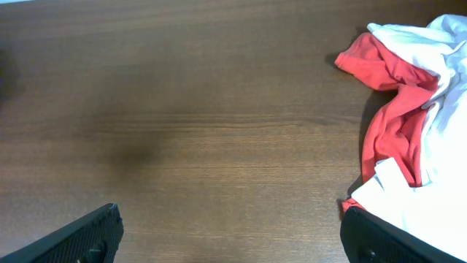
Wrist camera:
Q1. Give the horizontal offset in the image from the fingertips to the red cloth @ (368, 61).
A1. 24.4 centimetres to the right.

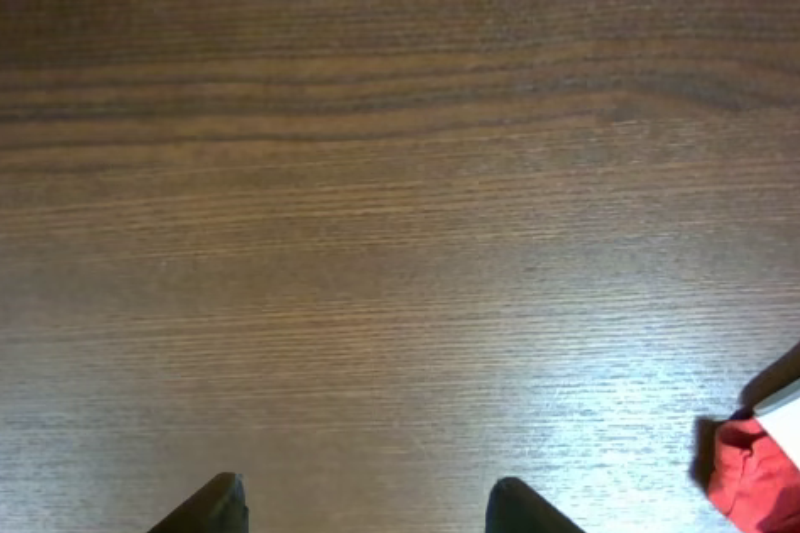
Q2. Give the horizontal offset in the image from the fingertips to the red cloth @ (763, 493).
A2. 16.8 centimetres to the right.

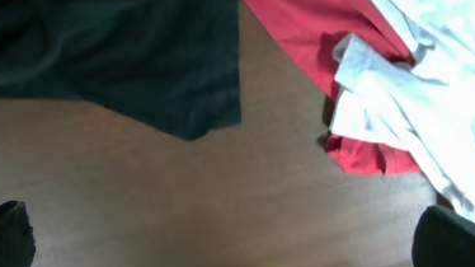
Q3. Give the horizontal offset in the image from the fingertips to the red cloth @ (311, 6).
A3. 6.7 centimetres to the right.

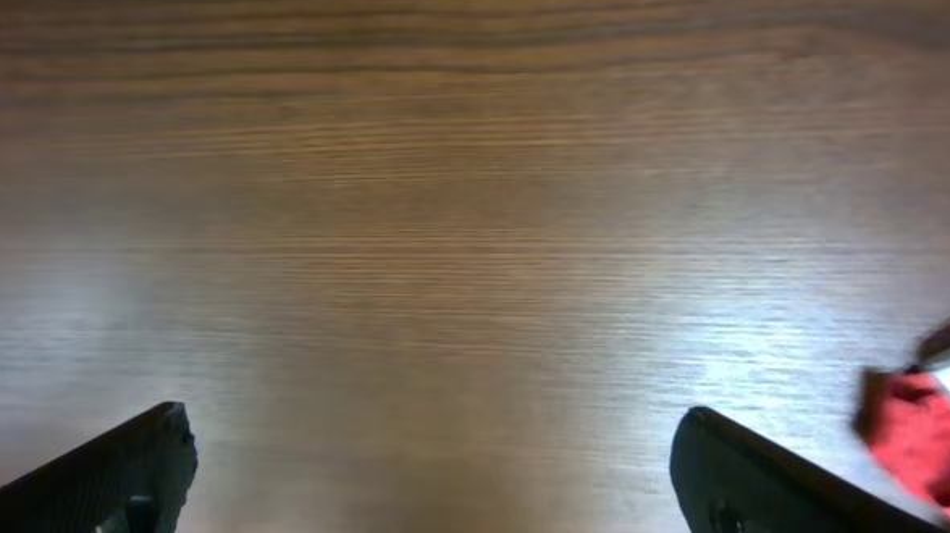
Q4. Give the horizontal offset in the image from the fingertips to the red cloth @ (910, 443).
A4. 19.1 centimetres to the right.

